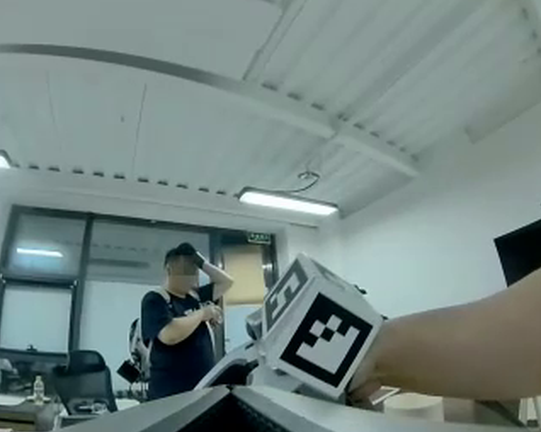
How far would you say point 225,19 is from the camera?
1184 millimetres

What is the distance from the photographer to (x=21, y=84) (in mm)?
1360

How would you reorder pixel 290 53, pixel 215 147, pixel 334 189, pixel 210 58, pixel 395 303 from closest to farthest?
pixel 210 58 < pixel 290 53 < pixel 215 147 < pixel 395 303 < pixel 334 189

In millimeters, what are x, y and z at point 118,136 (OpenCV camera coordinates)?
(-1410, -797, 2172)

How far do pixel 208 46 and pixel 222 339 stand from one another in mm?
3122

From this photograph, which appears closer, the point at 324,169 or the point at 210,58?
the point at 210,58

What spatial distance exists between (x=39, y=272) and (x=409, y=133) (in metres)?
4.439

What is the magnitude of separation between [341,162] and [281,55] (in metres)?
1.599

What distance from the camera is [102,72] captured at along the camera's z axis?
139.4 centimetres

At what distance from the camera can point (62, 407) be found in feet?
3.895

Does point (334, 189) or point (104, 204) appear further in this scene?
point (334, 189)

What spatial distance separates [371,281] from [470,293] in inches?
53.39

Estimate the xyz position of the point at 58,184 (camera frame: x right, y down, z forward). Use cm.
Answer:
(-229.1, -43.0, 228.5)

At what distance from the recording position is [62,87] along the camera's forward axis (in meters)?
1.543

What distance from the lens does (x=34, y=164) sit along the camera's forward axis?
2.127 meters

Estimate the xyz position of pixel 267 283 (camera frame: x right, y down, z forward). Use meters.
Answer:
(-0.028, 1.030, 3.853)

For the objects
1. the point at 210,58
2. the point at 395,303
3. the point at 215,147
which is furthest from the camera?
the point at 395,303

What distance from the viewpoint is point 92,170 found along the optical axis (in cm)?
250.0

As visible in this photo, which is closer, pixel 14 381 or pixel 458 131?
pixel 14 381

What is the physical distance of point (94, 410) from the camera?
111.7cm

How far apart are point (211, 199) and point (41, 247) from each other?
2.209m

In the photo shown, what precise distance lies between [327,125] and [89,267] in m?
2.991

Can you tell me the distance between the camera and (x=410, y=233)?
10.371ft
